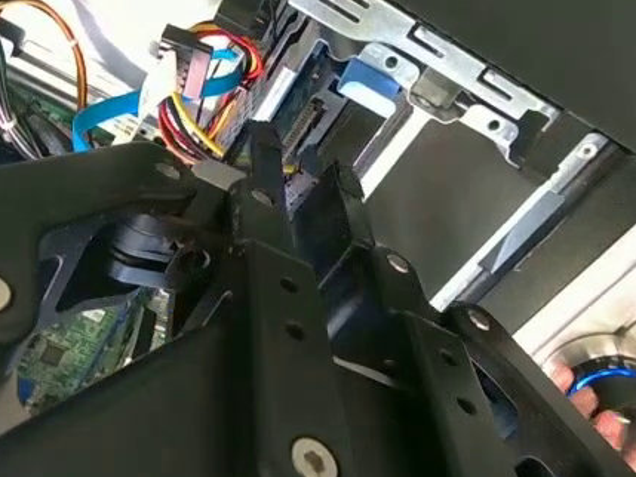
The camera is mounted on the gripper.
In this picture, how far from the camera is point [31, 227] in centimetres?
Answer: around 7.8 cm
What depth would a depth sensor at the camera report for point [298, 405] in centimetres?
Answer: around 7.1 cm
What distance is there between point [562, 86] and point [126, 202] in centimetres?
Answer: around 11.3 cm
